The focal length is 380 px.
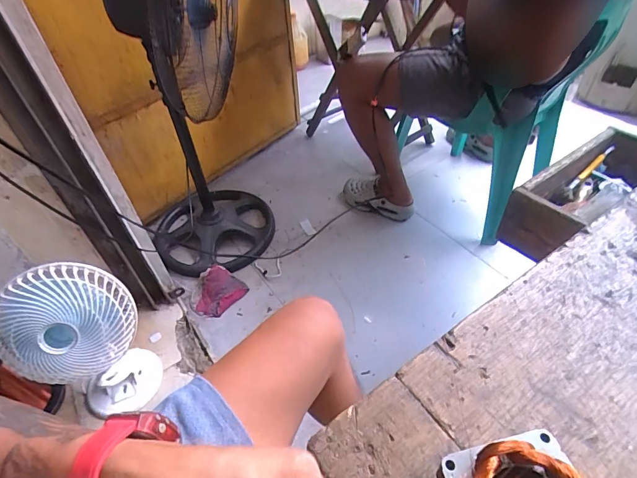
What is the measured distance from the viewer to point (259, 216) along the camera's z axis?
1476 millimetres

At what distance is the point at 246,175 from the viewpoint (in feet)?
5.448

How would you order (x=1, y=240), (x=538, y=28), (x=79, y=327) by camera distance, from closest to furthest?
(x=79, y=327) → (x=1, y=240) → (x=538, y=28)

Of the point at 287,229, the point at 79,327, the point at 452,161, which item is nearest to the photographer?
the point at 79,327

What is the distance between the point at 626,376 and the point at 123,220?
824mm

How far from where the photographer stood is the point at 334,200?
1487 mm

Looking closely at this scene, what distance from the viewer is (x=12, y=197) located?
69.8 centimetres

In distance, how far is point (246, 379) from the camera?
45.1 centimetres

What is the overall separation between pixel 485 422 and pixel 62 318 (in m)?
0.656

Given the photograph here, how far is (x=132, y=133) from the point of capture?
4.253 feet

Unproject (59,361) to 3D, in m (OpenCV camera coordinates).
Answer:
(-0.444, 0.211, 0.646)

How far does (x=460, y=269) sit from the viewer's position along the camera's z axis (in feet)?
3.849

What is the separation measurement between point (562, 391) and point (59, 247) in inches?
35.45

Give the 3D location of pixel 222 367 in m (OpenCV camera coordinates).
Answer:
(-0.119, 0.159, 0.467)

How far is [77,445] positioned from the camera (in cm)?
23.5

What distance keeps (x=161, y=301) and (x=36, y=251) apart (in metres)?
0.303

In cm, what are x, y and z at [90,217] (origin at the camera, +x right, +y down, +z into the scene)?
(-48.0, -4.5, 79.3)

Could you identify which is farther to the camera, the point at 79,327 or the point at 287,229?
the point at 287,229

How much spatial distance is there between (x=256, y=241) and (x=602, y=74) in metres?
2.015

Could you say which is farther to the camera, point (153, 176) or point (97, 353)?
point (153, 176)

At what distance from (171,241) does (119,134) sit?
0.393 m

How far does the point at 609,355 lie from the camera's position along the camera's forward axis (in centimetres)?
31.0

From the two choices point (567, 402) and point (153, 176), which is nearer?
point (567, 402)
